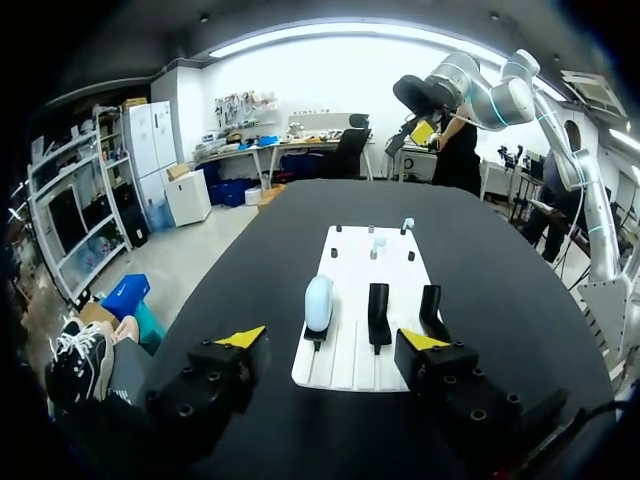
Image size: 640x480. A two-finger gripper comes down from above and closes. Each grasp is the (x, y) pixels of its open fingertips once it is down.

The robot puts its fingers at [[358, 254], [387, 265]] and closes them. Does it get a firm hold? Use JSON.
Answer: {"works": false, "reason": "misses"}

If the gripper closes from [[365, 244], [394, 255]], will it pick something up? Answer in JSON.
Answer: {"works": true}

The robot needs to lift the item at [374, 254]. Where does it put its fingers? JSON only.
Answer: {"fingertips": [[367, 248], [390, 255]]}

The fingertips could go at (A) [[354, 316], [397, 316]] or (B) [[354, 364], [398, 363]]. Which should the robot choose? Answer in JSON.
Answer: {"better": "A", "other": "misses"}

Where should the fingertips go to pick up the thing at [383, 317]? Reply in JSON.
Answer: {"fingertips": [[356, 323], [395, 324]]}

